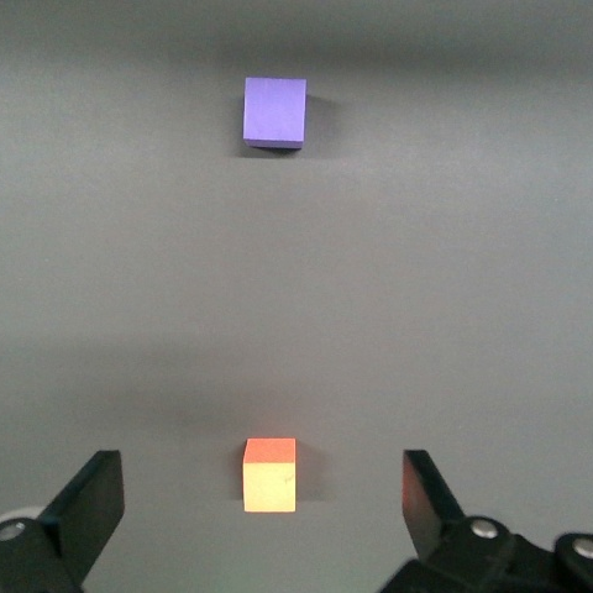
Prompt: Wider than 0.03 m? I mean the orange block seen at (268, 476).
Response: yes

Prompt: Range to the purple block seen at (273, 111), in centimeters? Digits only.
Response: 48.5

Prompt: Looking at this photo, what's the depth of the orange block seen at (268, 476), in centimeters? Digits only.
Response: 55.7

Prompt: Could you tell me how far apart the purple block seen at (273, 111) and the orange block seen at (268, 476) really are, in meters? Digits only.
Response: 0.404

